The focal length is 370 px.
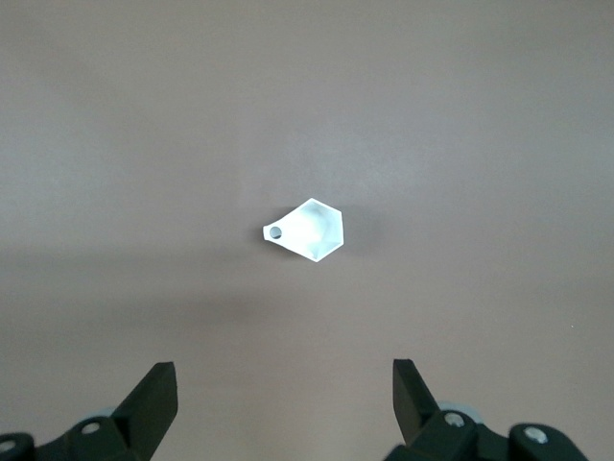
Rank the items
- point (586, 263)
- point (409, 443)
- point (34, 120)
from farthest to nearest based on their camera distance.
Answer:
point (586, 263) > point (34, 120) > point (409, 443)

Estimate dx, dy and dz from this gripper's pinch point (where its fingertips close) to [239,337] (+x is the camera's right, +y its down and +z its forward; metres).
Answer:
(-0.105, 0.114, 0.448)

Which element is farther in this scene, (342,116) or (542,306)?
(542,306)

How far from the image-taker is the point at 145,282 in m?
0.596

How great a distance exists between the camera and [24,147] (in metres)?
0.568

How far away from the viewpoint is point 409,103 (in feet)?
1.928

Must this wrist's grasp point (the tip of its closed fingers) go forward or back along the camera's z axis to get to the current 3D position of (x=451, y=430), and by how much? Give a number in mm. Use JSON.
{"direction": "back", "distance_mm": 63}

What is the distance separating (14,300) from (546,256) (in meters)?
0.875

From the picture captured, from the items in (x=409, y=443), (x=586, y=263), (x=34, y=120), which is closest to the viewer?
(x=409, y=443)

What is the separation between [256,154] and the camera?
585 millimetres

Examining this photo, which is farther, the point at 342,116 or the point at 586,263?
the point at 586,263

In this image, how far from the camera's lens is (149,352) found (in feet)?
1.991

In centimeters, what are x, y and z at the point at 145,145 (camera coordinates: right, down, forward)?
(-25.6, -13.5, 57.6)

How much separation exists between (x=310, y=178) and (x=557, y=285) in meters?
0.459

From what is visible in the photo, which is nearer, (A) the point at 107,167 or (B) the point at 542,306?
(A) the point at 107,167

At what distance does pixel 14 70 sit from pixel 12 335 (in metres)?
0.415

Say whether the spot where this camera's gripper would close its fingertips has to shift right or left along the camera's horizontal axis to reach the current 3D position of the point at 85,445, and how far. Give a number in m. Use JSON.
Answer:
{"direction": "left", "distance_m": 0.048}

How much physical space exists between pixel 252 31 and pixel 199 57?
92 mm

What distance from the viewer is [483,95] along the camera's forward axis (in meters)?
0.591

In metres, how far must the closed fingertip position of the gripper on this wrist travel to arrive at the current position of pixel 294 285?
0.446

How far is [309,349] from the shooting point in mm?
619

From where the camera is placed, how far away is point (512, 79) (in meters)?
0.590

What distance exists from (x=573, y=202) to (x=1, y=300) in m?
0.947

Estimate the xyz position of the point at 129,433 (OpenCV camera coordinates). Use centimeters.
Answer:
(-5.7, 6.4, 11.6)

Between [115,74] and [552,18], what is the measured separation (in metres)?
0.689

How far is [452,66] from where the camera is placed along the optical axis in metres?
0.585

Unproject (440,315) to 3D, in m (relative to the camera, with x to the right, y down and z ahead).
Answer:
(0.221, 0.141, 0.624)
